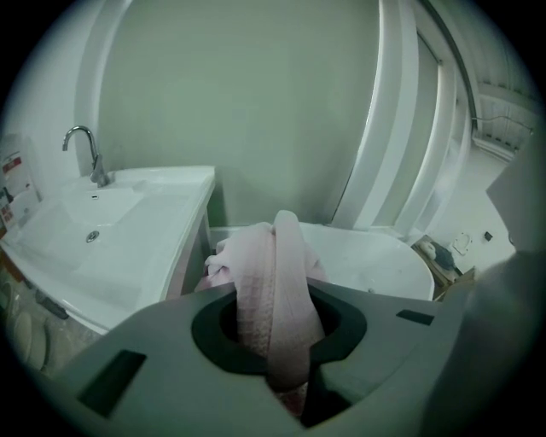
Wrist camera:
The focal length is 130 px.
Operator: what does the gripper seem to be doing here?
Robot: it seems to be holding or moving a pale pink cloth in a bathroom-like area.
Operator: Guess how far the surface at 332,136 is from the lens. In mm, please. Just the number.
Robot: 613
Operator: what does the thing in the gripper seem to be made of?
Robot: soft fabric, maybe a textured towel
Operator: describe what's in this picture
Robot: a grey gripper holds a pale pink cloth in front of a white bathtub, with a white sink and a chrome faucet to the left and a plain greenish-grey wall behind.
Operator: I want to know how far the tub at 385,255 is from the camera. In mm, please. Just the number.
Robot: 837
